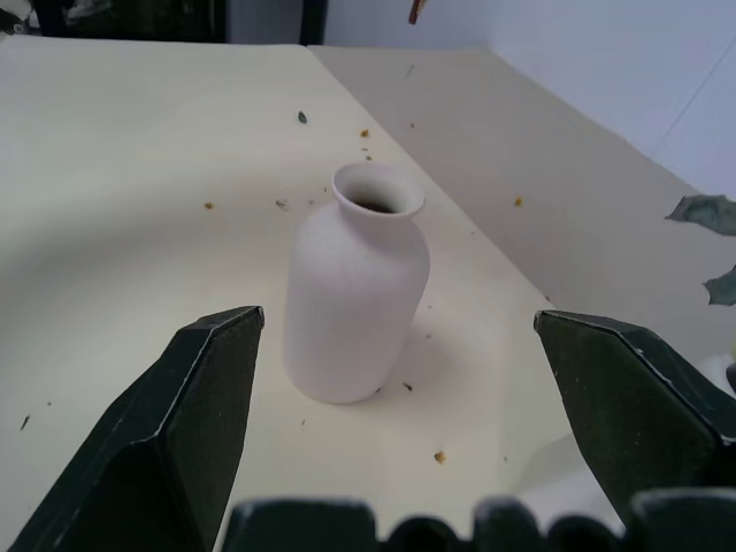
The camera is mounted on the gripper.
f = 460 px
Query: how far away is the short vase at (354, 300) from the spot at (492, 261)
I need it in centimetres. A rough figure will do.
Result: 24cm
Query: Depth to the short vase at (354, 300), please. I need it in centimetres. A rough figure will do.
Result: 23cm
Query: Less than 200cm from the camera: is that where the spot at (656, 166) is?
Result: yes
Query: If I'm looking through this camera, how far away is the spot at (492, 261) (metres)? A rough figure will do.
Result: 0.43m
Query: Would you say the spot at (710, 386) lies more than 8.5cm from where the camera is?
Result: no
